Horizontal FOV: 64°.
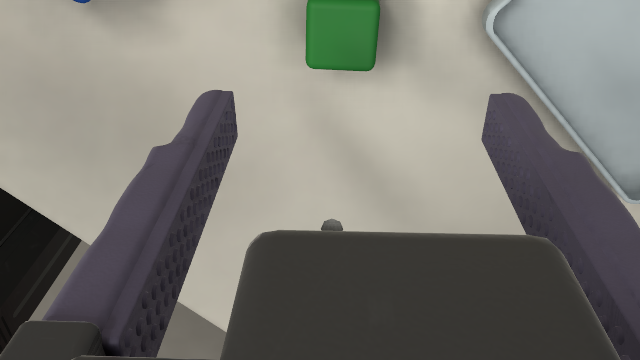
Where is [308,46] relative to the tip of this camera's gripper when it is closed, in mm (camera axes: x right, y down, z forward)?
(-18, -38, 60)

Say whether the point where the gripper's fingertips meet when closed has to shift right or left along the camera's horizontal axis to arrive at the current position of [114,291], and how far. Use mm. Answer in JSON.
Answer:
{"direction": "left", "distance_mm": 48}

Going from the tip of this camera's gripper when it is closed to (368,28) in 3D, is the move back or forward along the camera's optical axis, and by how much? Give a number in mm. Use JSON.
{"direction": "forward", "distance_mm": 54}

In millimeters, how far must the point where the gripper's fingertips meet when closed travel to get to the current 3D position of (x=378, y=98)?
110

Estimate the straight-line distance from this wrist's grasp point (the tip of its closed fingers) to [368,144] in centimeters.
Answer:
12.2

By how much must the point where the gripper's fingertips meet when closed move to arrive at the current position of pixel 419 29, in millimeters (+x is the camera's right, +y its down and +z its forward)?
(36, -53, 85)

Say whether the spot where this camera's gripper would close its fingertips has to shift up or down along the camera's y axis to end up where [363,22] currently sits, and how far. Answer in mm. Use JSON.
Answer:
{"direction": "up", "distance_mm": 47}

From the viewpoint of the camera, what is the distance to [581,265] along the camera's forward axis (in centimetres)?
9.8

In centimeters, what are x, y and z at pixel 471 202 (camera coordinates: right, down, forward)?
(9.1, 1.4, 30.7)

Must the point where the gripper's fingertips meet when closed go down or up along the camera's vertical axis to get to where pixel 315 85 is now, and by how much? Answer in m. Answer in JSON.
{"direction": "up", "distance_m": 0.029}

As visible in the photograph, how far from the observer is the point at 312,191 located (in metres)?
0.31

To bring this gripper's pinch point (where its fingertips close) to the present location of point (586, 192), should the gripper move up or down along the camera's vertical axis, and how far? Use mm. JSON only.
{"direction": "down", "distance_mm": 24}

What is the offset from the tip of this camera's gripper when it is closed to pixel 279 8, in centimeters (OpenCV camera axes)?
(-3.3, -6.3, 8.2)

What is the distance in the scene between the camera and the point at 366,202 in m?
0.31

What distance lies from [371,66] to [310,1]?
39 millimetres

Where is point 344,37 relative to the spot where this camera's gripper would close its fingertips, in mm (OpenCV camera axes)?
(-2, -41, 56)

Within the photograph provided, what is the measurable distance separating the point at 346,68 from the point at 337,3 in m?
0.03

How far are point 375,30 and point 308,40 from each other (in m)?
0.03

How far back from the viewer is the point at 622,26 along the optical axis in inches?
9.61

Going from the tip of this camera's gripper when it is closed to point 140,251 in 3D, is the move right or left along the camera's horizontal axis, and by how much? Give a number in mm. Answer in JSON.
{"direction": "left", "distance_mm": 47}
